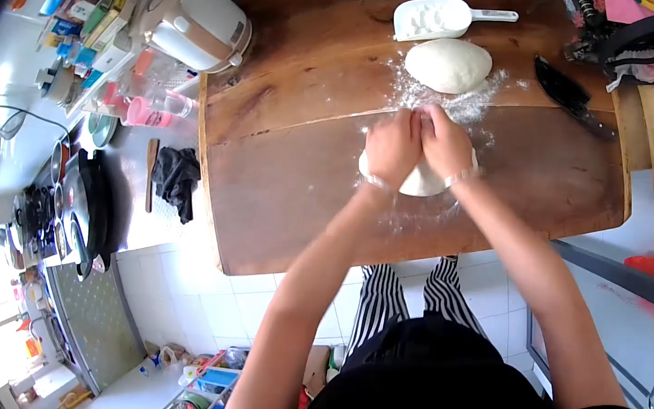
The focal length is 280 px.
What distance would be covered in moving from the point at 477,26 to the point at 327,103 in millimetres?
357

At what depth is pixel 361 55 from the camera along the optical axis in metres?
0.493

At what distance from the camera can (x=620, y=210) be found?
1.181ft

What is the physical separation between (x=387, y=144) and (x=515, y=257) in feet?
0.717

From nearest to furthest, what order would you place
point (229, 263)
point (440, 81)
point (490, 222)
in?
point (490, 222) < point (440, 81) < point (229, 263)

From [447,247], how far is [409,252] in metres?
0.073

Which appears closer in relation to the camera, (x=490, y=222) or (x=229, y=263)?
(x=490, y=222)

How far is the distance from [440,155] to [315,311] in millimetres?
253

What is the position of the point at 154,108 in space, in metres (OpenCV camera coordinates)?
(-0.452, -0.246, 0.593)

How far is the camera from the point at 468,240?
47.1 cm

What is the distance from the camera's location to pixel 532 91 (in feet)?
1.338

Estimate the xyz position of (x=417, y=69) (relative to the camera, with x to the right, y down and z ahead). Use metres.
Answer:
(0.151, -0.245, 0.443)

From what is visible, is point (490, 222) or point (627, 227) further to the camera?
point (627, 227)

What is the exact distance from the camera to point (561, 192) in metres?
0.405

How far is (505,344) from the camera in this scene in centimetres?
113.5

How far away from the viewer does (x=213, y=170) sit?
1.920 feet

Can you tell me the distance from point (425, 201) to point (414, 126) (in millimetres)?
157

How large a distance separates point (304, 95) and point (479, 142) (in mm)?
345

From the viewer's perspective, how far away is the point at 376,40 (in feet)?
1.589

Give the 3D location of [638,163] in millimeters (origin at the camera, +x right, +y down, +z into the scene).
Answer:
(810, -134, 383)

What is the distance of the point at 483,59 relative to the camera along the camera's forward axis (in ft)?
1.271

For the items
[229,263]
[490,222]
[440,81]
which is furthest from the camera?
[229,263]
